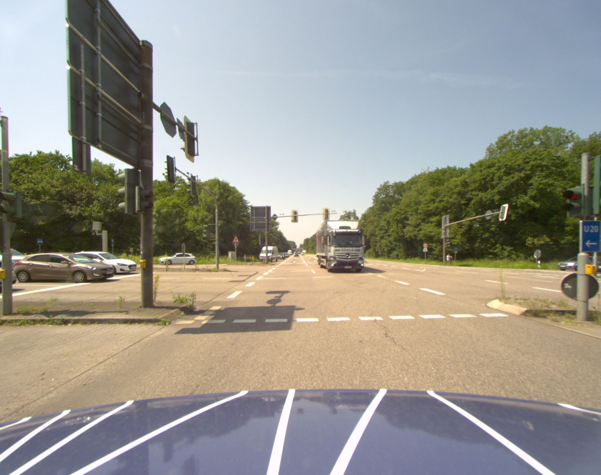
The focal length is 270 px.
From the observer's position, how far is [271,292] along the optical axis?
10926mm

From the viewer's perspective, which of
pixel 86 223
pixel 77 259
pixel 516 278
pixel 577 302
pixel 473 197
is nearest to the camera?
pixel 577 302

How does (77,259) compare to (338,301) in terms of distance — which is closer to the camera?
(338,301)

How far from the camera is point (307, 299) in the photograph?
9.15m

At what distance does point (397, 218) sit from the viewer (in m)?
58.3

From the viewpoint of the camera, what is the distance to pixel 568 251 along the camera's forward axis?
127 feet

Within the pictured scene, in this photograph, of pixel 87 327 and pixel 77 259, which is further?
pixel 77 259

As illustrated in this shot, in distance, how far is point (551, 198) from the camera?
36.1 metres

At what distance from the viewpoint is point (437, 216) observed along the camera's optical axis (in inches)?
1750

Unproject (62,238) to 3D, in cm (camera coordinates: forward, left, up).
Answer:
(3406, 3101, -12)

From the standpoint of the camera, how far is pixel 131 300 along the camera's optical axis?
9.10 meters

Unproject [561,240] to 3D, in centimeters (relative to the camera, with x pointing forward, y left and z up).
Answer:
(3580, -3348, -54)

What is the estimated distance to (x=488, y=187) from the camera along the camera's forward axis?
41.5 metres

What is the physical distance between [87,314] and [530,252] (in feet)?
161

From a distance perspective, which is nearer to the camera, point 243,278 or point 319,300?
point 319,300

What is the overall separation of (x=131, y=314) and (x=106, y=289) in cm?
664

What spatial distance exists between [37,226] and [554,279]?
50.2m

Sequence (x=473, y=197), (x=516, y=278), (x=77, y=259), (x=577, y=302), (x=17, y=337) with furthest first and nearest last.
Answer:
(x=473, y=197)
(x=516, y=278)
(x=77, y=259)
(x=577, y=302)
(x=17, y=337)

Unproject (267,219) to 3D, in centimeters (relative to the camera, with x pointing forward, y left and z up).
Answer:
(3157, 398, 199)

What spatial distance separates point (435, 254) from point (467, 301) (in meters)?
41.7

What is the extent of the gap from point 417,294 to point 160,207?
120 feet

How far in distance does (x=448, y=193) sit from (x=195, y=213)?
41.8 metres

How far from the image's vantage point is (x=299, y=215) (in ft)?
104
